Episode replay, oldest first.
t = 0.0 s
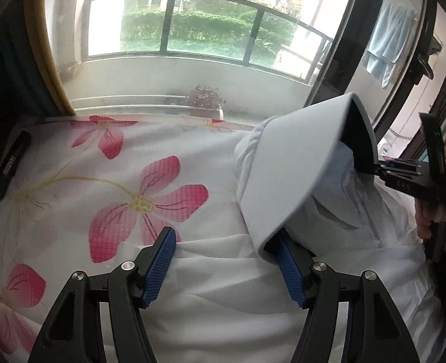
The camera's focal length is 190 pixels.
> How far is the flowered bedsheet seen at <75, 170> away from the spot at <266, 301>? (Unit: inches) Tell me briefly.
My estimate is 7.4 in.
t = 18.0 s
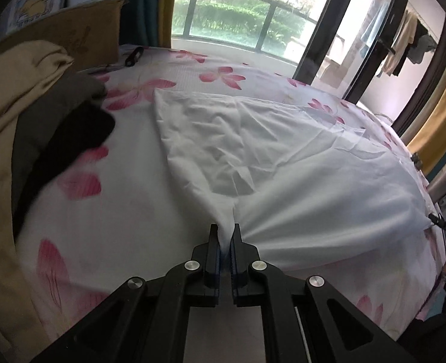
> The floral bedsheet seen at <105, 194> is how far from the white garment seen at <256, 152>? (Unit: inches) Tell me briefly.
About 5.6 in apart.
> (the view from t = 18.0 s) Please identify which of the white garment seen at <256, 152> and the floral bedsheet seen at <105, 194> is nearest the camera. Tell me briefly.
The floral bedsheet is closer to the camera.
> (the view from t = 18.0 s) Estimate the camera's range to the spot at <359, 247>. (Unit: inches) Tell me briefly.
About 5.1 in from the camera.
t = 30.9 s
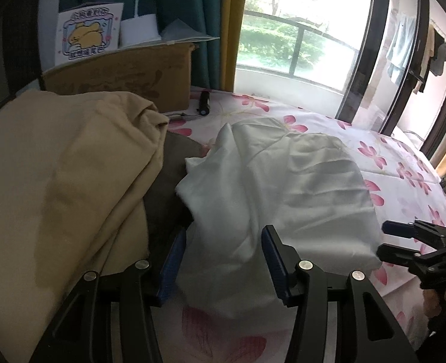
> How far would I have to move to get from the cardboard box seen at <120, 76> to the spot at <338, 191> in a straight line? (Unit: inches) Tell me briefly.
Around 13.4 in, point to point.
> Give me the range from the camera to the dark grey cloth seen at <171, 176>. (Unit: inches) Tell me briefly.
It's roughly 6.1 in from the lens.
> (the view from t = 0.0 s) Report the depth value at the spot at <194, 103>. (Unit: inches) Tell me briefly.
The spot at <194, 103> sits about 55.6 in away.
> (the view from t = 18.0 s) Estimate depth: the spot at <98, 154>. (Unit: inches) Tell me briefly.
Roughly 5.4 in.
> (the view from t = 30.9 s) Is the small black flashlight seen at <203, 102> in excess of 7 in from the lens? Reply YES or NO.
YES
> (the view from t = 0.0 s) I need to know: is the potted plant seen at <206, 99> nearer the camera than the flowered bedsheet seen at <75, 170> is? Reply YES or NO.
NO
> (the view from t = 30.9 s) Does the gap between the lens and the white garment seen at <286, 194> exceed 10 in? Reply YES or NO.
NO
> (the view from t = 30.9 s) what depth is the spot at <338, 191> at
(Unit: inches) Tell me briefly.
I'd say 6.4 in.
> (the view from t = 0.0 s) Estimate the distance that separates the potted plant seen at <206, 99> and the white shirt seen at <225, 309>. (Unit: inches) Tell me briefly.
approx 59.8 in
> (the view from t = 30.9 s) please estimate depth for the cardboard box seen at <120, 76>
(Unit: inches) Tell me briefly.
It's roughly 9.0 in from the lens.
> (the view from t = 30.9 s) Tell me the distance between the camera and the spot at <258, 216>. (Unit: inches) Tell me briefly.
Its depth is about 5.1 in.
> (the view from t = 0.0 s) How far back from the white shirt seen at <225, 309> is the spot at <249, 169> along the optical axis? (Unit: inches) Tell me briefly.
2.0 in.
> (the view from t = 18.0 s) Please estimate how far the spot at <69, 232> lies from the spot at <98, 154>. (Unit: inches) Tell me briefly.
About 2.9 in.
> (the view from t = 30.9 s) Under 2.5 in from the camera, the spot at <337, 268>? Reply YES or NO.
NO
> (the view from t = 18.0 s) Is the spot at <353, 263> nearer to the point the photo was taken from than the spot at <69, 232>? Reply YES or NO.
NO
